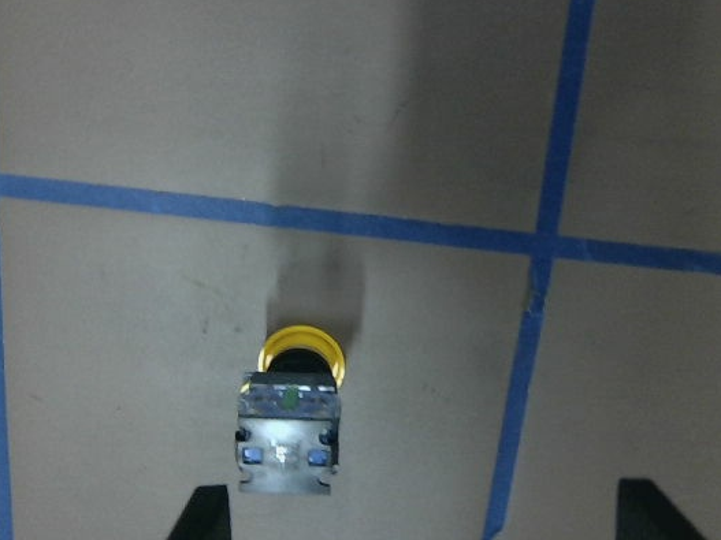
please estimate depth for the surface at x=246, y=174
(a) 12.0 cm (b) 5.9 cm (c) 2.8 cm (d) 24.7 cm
d
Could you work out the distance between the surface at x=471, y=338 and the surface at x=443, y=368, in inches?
0.7 in
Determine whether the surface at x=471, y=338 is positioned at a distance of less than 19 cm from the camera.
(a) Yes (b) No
b
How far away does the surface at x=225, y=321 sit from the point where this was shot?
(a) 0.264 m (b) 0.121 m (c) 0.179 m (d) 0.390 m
a
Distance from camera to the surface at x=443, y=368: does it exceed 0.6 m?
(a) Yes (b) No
b
